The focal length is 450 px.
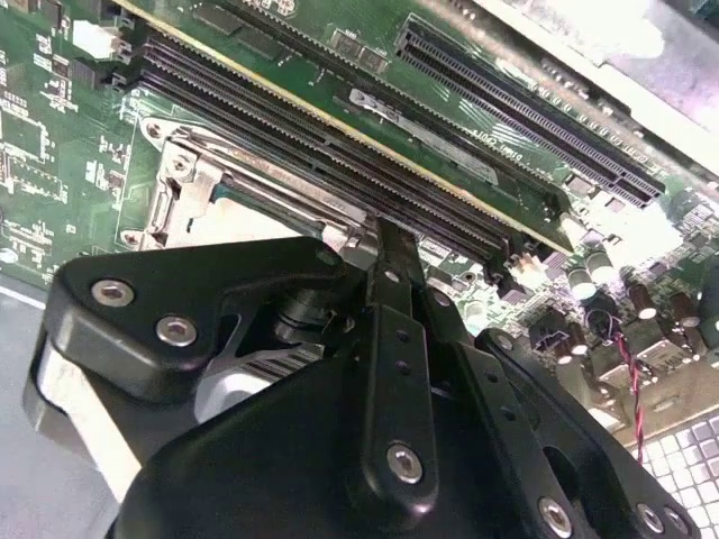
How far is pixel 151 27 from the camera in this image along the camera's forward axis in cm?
12.9

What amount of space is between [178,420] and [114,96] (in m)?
0.125

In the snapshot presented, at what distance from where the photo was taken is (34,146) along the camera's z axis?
0.541 feet

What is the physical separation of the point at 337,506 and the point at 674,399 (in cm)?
16.3

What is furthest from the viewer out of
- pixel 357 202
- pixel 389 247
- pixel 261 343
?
pixel 357 202

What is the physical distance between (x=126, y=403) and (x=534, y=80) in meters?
0.128

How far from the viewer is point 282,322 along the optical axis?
0.350ft

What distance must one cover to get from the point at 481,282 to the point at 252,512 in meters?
0.141

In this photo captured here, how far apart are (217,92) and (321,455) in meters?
0.118

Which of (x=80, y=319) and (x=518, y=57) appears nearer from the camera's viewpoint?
(x=80, y=319)

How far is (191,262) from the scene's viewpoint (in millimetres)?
85

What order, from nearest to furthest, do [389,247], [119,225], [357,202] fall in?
[389,247] < [357,202] < [119,225]

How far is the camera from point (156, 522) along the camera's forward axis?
0.163ft

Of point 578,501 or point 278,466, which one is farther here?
point 578,501

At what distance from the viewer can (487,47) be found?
12.2 cm

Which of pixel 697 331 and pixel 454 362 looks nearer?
pixel 454 362

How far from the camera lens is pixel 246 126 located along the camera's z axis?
14.4cm

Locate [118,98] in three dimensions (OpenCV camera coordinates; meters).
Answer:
(-0.080, -0.057, 0.147)

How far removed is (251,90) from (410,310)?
0.085 meters

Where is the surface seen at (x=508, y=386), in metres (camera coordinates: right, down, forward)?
(0.031, 0.025, 0.091)

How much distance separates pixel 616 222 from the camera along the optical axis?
6.00 inches

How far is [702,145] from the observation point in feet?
0.205

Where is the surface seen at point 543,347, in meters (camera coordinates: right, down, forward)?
(0.077, 0.033, 0.183)
